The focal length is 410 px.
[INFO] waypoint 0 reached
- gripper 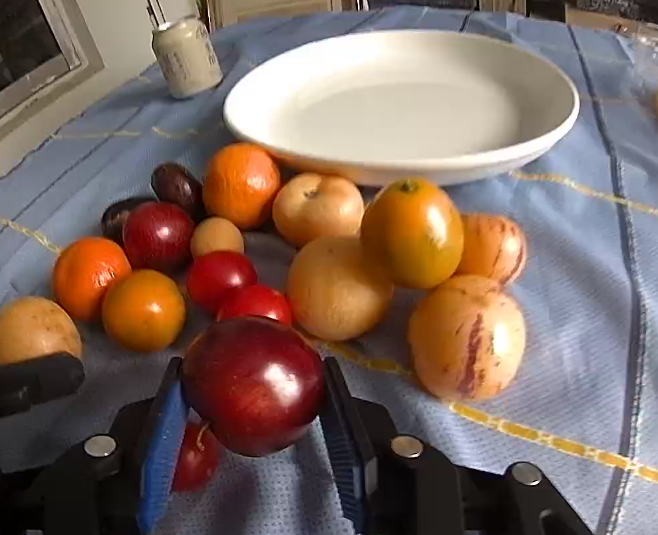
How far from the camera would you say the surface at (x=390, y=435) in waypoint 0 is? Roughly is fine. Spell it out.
nine centimetres
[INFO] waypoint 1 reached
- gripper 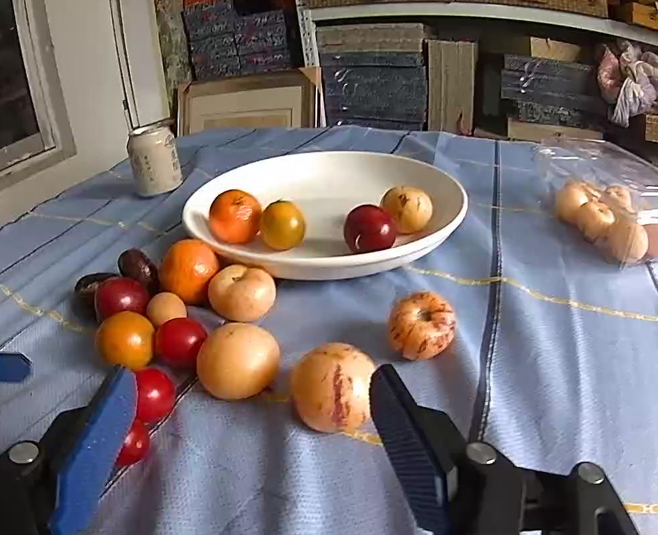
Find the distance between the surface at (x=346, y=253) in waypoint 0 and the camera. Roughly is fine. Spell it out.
sixteen centimetres
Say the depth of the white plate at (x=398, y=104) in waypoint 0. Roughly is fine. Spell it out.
thirty centimetres
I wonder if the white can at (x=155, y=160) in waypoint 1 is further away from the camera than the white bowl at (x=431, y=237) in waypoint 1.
yes
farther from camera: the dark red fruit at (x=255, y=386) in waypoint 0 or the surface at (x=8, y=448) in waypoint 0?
the surface at (x=8, y=448) in waypoint 0
